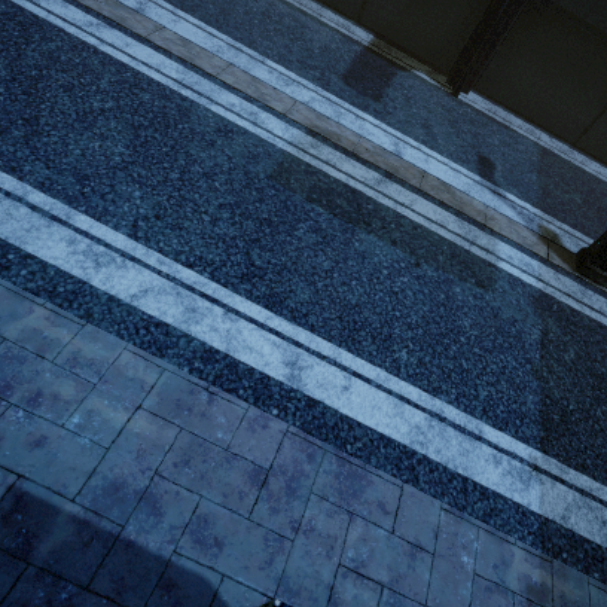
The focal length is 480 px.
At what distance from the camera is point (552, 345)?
6.47 m

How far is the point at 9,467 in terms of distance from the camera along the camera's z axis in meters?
3.77

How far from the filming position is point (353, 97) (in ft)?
28.5

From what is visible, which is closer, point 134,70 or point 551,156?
point 134,70

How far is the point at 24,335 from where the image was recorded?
14.3 ft

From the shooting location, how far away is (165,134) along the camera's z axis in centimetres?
641

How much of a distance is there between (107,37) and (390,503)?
7.51m

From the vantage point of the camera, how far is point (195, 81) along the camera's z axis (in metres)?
7.35

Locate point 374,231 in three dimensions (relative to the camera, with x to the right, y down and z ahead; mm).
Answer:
(1025, -1044, 6650)

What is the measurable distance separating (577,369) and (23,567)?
252 inches

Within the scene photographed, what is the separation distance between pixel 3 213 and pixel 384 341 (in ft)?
13.8

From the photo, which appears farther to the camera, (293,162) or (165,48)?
(165,48)

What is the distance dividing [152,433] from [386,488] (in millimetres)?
2174

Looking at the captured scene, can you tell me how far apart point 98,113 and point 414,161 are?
196 inches

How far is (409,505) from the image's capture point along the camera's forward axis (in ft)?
14.9

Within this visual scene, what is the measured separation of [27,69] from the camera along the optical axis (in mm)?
6285

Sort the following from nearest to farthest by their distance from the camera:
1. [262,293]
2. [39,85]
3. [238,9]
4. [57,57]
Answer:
[262,293]
[39,85]
[57,57]
[238,9]

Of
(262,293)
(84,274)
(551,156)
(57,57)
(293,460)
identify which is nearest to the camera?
(293,460)

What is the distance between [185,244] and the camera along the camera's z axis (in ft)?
17.9

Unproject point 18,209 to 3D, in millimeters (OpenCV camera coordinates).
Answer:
(-2869, -983, 5050)

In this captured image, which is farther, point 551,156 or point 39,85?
point 551,156

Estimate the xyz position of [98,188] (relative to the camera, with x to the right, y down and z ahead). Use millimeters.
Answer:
(-2290, -1327, 5533)

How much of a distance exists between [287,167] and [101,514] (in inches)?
191
